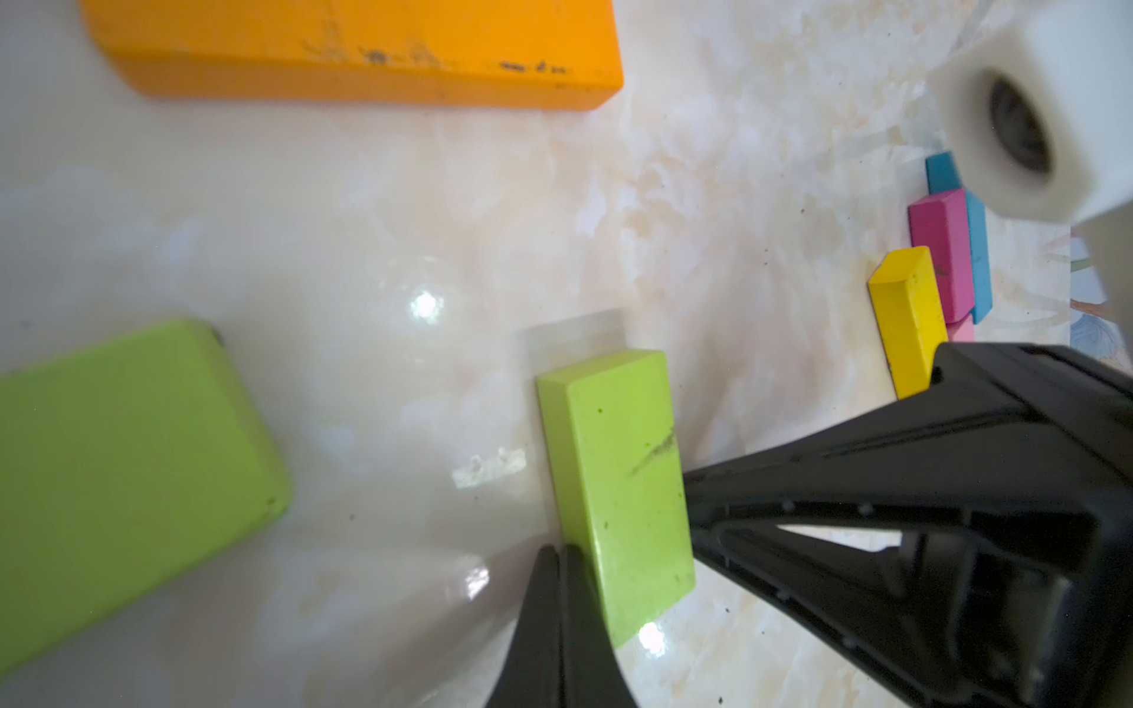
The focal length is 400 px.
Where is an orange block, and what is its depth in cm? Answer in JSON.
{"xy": [356, 55], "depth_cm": 6.2}
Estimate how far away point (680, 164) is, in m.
0.119
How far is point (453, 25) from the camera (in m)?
0.069
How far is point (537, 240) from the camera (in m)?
0.094
